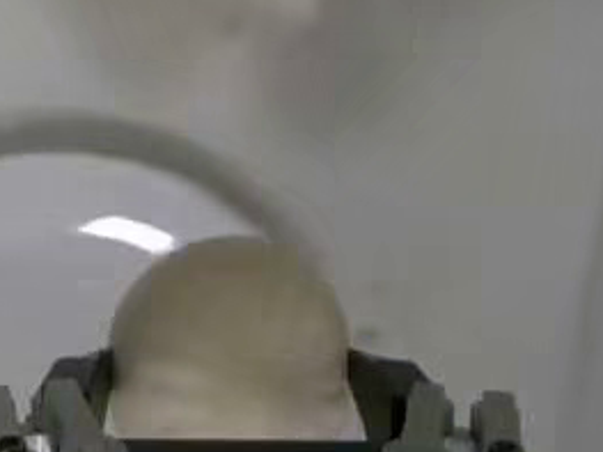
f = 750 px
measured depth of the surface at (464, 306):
518 mm.
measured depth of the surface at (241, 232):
441 mm.
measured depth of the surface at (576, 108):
546 mm.
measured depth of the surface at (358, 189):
483 mm.
